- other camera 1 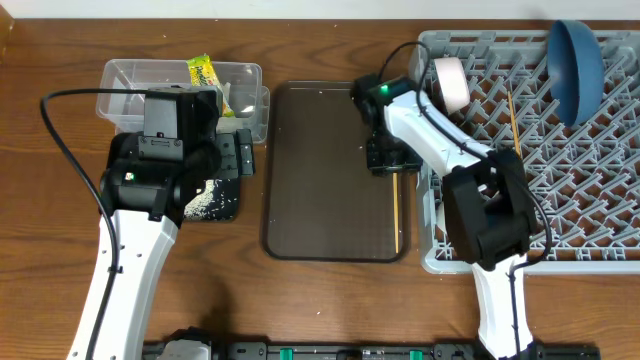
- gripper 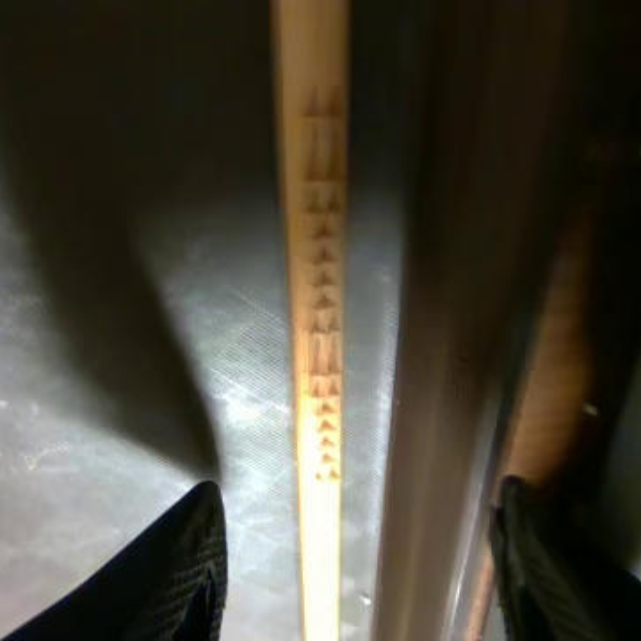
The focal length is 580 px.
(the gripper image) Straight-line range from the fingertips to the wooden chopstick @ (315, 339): 34 mm.
